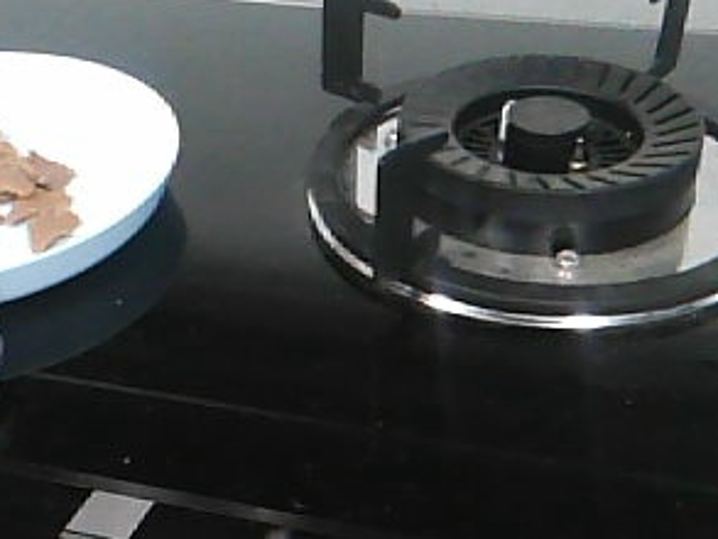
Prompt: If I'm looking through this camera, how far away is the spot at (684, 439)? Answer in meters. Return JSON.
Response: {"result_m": 0.359}

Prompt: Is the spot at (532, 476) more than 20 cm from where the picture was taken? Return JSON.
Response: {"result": true}

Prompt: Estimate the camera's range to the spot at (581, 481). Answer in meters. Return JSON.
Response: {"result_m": 0.343}

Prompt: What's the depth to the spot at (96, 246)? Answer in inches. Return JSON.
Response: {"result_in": 16.2}

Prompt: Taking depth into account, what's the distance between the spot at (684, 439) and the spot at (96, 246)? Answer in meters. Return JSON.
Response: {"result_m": 0.200}

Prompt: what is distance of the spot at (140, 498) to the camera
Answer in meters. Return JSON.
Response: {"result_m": 0.334}

